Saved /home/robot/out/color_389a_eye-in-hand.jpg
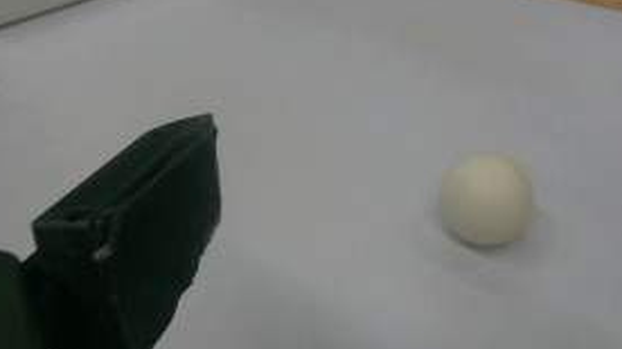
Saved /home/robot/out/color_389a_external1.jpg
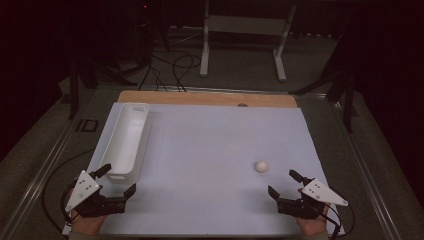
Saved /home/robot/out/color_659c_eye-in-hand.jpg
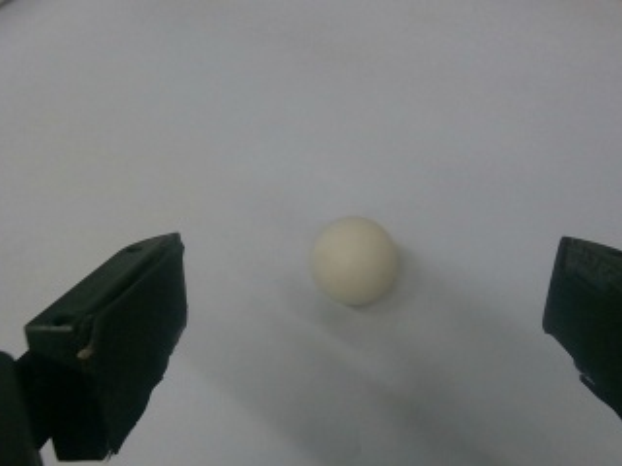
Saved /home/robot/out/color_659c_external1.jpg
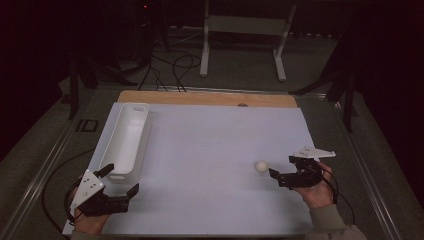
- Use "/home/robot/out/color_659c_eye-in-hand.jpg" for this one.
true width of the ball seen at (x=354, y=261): 4.0 centimeters
